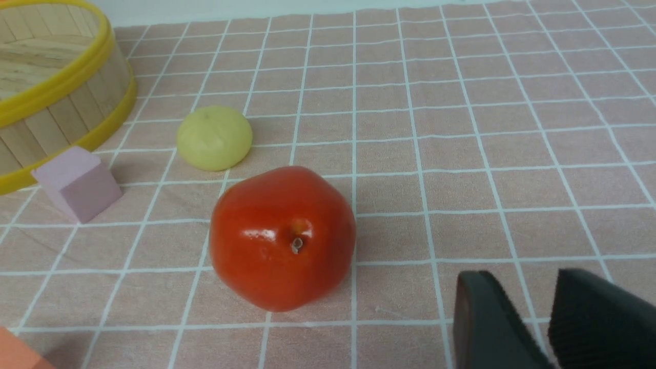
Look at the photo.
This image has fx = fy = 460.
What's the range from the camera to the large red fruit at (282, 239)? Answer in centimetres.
Somewhere near 21.8 cm.
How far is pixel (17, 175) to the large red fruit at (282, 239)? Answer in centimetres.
About 25.6 cm, straight-line.
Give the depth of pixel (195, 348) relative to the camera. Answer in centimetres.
Its depth is about 25.6 cm.
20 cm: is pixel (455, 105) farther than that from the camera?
yep
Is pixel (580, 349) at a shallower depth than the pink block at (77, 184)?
yep
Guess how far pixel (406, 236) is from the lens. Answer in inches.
About 11.8 in from the camera.
